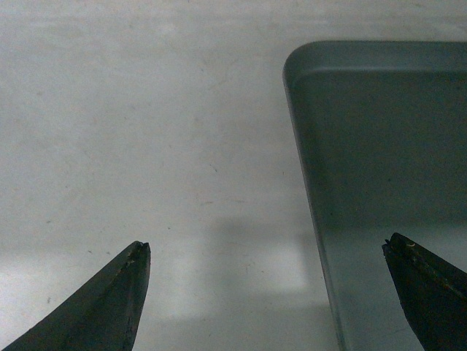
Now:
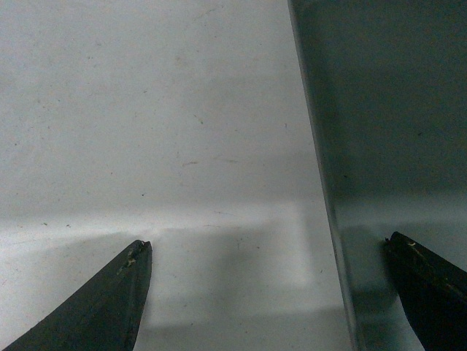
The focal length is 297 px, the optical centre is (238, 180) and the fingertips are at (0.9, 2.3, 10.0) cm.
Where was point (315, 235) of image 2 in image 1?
[311, 268]
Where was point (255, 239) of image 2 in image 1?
[260, 265]
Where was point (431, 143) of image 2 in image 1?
[399, 187]
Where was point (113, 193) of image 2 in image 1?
[144, 226]
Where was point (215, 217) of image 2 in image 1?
[227, 246]
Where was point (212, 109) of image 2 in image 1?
[224, 159]
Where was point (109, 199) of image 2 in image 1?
[141, 232]
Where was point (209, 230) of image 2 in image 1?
[223, 257]
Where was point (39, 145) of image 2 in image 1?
[85, 187]
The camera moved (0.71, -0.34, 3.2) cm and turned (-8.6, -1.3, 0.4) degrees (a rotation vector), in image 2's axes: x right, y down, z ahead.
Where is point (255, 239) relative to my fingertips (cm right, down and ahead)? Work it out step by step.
Same point in image 1: (260, 265)
Lens distortion: small
Corrected for the turn = (260, 265) rotated by (8.6, 1.3, -0.4) degrees = (266, 218)
Shift in y = 218 − 239 = -21 px
Pixels from centre = 218 − 180 = 38 px
Depth = (focal length × move down − pixels from centre × move ahead) ÷ shift = (297 × (-0.34) − 38 × 3.2) ÷ (-21) = (-100.98 − 121.6) ÷ (-21) = -222.58 ÷ (-21) = 10.6 cm
Right of the camera = (x − centre x) × depth ÷ focal length = (255 − 238) × 10.6 ÷ 297 = 0.6 cm
Down from the camera = (y − centre y) × depth ÷ focal length = (239 − 180) × 10.6 ÷ 297 = 2.1 cm
Offset = (right, down, depth) − fingertips = (0.6, 2.1, 10.6) − (0.9, 2.3, 10.0) = (-0.3, -0.2, 0.6) cm
Between the fingers? maybe
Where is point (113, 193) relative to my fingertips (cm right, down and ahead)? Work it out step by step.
Same point in image 1: (144, 226)
Lens distortion: small
Corrected for the turn = (144, 226) rotated by (8.6, 1.3, -0.4) degrees = (153, 182)
Shift in x = 153 − 113 = 40 px
Pixels from centre = 153 − 238 = -85 px
Depth = (focal length × move right − pixels from centre × move ahead) ÷ shift = (297 × 0.71 − (-85) × 3.2) ÷ 40 = (210.87 − (-272)) ÷ 40 = 482.87 ÷ 40 = 12.1 cm
Right of the camera = (x − centre x) × depth ÷ focal length = (113 − 238) × 12.1 ÷ 297 = -5.1 cm
Down from the camera = (y − centre y) × depth ÷ focal length = (193 − 180) × 12.1 ÷ 297 = 0.5 cm
Offset = (right, down, depth) − fingertips = (-5.1, 0.5, 12.1) − (0.9, 2.3, 10.0) = (-6.0, -1.8, 2.1) cm
Between the fingers? no
